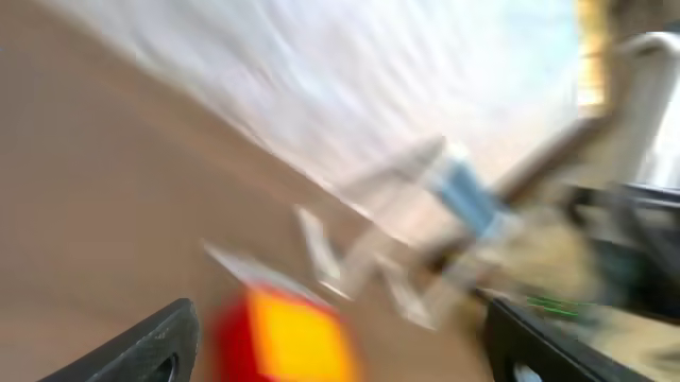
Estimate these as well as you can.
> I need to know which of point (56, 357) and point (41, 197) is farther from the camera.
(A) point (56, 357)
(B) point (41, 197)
B
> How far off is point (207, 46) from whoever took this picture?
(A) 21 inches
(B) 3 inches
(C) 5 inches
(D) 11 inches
A
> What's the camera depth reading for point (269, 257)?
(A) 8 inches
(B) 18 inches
B
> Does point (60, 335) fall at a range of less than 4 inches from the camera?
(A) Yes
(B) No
B
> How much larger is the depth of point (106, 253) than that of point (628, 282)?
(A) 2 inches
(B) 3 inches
B
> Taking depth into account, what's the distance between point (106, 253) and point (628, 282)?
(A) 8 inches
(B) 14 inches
B
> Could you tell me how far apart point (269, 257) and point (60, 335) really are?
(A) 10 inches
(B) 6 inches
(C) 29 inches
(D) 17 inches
A
